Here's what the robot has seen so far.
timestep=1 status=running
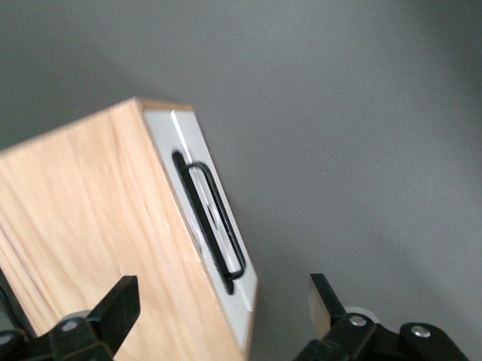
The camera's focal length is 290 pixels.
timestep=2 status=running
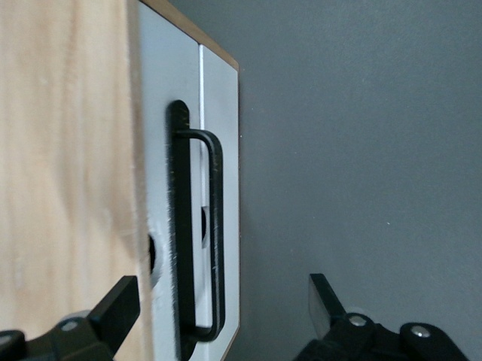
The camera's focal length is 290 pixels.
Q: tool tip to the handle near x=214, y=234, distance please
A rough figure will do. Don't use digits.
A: six centimetres
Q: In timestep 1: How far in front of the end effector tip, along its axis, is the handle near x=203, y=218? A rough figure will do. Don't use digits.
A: twenty-two centimetres
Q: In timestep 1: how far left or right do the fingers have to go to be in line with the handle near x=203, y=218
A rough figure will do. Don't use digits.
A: four centimetres to the left
